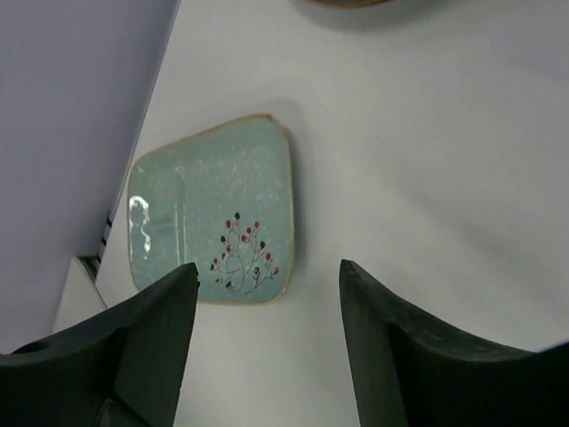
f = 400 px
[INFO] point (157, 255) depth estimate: 40.1 cm
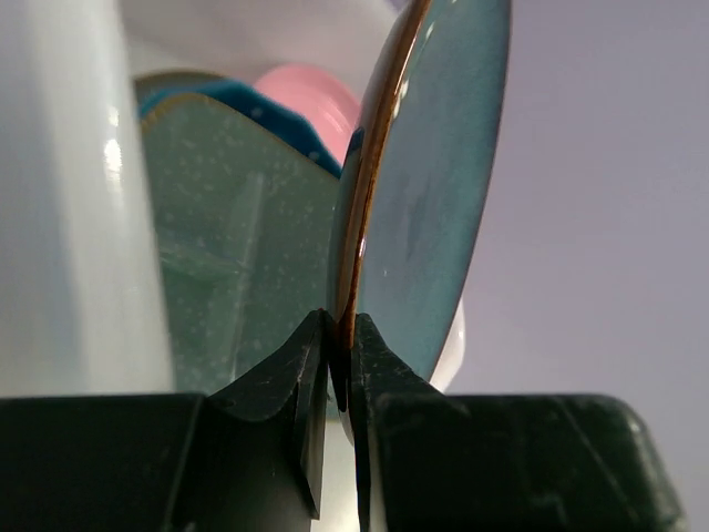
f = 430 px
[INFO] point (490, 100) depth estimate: 22.8 cm
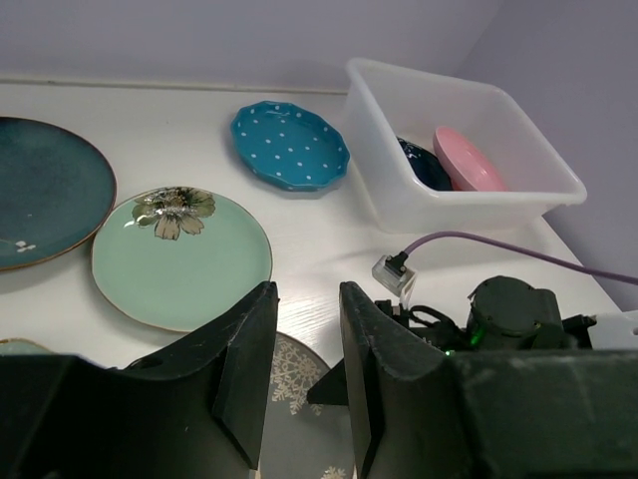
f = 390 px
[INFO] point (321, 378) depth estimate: 38.8 cm
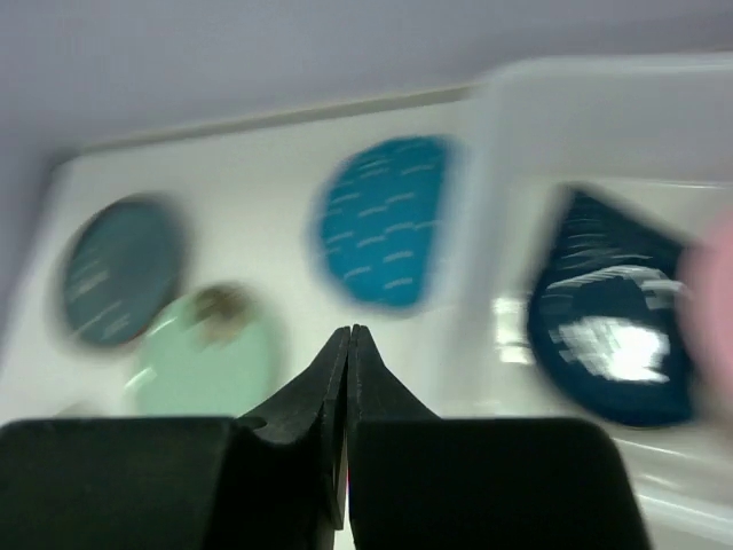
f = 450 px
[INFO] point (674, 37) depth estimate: 43.6 cm
